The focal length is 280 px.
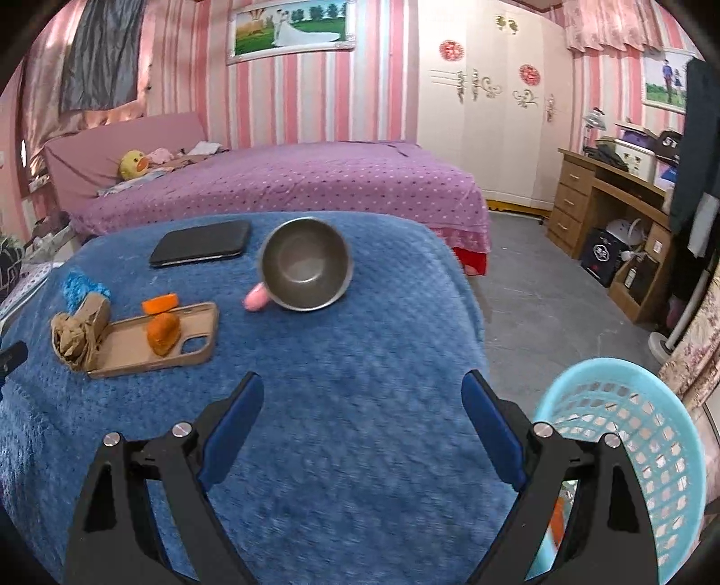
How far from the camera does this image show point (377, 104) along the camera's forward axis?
2.287 m

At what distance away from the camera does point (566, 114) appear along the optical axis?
1.642 meters

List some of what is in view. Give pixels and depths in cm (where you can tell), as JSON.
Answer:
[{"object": "light blue laundry-style basket", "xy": [630, 432]}, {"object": "steel-lined pink mug", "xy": [307, 266], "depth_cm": 28.0}]

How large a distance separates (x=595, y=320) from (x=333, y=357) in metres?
1.428

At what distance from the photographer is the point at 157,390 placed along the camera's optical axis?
0.539ft

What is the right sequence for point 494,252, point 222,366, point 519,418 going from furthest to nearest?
point 494,252 > point 222,366 > point 519,418

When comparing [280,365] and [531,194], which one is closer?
[280,365]

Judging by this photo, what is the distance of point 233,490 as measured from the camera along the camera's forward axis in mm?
115

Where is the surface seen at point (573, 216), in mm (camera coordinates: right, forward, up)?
(1512, 1481, 560)

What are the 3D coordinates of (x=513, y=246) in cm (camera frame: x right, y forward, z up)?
(101.6, 163.4, 32.9)

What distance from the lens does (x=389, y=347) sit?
0.676 feet

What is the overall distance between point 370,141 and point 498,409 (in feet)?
9.125

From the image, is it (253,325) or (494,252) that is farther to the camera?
(494,252)

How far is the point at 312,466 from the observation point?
0.431ft

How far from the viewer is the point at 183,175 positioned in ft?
3.996

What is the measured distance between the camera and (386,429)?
15.3 cm

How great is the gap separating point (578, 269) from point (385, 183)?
1.477 metres

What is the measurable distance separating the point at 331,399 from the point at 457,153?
2.382 m
